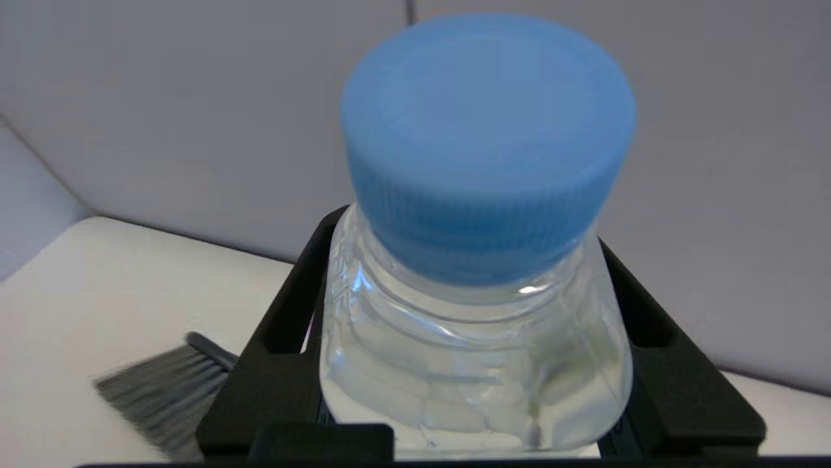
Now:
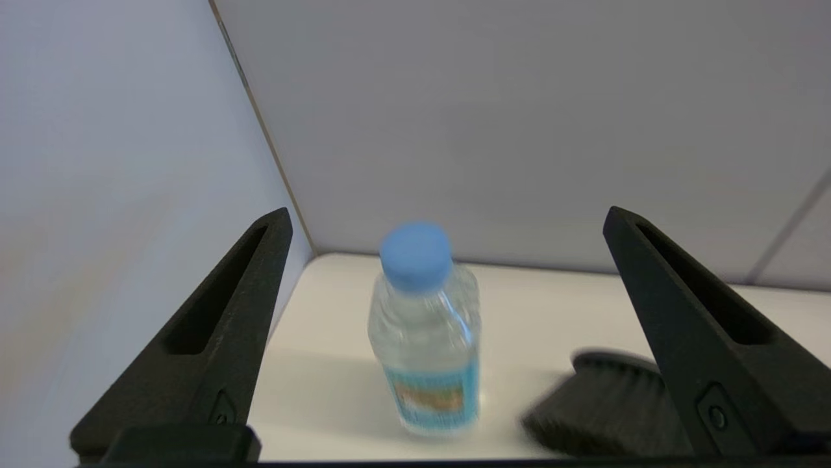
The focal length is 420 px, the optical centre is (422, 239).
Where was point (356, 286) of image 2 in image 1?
[103, 252]
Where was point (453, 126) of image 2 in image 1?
[122, 111]
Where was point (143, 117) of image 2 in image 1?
out of view
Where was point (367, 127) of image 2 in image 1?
[60, 103]
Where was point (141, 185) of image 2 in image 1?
out of view
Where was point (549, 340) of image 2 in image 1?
[223, 324]
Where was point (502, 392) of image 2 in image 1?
hidden
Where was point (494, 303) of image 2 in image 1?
[203, 283]
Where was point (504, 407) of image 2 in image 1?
hidden
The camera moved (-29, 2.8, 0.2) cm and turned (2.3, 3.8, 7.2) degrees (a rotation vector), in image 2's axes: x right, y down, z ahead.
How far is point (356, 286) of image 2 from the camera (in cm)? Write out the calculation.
Match in image 1: (103, 252)
Lens distortion: small
Without the rotation = (103, 252) rotated by (-2.3, -3.8, -7.2) degrees = (61, 314)
Disparity in x = 61 − 356 = -295 px
Pixels from centre = 61 − 422 = -361 px
Depth = (focal length × move right − pixels from centre × move ahead) / disparity = (420 × (-29) − (-361) × 0.2) / (-295) = (-12180 − (-72.2)) / (-295) = -12107.8 / (-295) = 41.0 cm
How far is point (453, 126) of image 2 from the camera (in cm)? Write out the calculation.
Match in image 1: (122, 111)
Lens distortion: small
Without the rotation = (122, 111) rotated by (-2.3, -3.8, -7.2) degrees = (68, 165)
Disparity in x = 68 − 453 = -385 px
Pixels from centre = 68 − 422 = -354 px
Depth = (focal length × move right − pixels from centre × move ahead) / disparity = (420 × (-29) − (-354) × 0.2) / (-385) = (-12180 − (-70.8)) / (-385) = -12109.2 / (-385) = 31.5 cm
